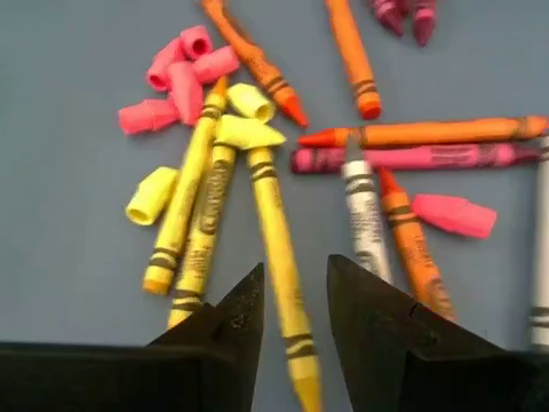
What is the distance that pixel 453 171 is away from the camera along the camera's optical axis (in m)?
0.143

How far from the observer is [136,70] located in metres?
0.162

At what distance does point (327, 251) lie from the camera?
129mm

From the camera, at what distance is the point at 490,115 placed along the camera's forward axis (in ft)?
0.501

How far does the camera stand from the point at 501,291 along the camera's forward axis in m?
0.125

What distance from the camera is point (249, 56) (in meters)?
0.158

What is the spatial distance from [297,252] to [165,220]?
0.048 meters

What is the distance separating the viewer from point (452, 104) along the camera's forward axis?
155mm

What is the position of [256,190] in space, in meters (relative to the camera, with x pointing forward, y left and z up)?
(0.133, 0.007, 0.005)

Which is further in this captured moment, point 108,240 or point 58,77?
point 58,77

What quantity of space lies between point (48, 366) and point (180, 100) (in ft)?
0.416

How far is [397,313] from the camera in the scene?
7.0cm

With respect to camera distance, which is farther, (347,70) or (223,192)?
(347,70)

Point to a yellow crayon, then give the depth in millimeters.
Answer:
(277,252), 124 millimeters

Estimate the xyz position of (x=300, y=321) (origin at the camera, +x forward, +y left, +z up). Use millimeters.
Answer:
(116, -8, -36)

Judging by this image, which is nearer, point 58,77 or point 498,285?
point 498,285

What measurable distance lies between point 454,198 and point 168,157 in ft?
0.346

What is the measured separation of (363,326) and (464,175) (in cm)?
9.2
